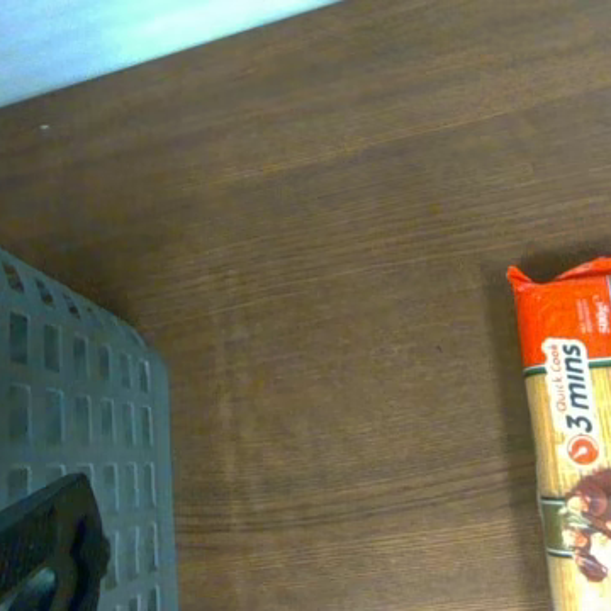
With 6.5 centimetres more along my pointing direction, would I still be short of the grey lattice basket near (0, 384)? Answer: yep
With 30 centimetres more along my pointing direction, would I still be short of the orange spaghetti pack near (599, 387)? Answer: nope
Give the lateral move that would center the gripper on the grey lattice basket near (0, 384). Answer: 15.7 centimetres left
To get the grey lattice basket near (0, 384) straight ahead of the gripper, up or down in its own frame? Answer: down
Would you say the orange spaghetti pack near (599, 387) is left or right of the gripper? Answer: right
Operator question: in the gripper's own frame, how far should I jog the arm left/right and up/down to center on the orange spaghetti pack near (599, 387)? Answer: 13.2 centimetres right and 11.0 centimetres down
